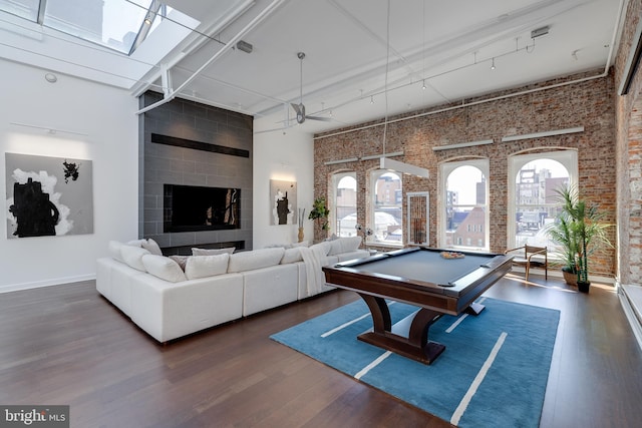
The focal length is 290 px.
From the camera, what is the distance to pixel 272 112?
752cm

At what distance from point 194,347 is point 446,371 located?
7.92 feet

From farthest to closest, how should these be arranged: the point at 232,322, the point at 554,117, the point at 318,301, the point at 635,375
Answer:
the point at 554,117 → the point at 318,301 → the point at 232,322 → the point at 635,375

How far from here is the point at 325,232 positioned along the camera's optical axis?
995 cm

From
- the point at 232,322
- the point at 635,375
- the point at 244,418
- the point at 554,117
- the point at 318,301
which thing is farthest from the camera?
the point at 554,117

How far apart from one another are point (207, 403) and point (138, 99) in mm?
6399

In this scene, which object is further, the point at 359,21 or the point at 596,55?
the point at 596,55

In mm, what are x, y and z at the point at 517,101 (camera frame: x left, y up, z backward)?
(-4223, 2419, -6352)

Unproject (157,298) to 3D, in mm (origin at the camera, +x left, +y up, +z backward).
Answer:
(1668, -862, -3018)

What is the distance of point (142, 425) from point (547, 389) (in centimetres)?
294

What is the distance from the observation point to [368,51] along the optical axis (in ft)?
15.6

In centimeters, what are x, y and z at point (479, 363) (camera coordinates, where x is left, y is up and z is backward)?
(-143, -135, -265)

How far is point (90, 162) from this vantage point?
18.6 feet

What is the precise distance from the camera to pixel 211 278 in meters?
3.44

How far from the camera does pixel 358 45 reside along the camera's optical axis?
4578 millimetres

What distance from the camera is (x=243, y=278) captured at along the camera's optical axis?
3.68 m

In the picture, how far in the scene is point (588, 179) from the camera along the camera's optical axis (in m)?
5.62

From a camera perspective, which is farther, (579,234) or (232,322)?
(579,234)

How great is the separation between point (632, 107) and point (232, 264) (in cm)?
540

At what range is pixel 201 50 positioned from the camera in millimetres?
4648

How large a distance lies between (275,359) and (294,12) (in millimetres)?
4086

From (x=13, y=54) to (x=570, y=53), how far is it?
30.2ft

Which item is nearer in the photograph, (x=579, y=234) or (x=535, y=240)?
(x=579, y=234)
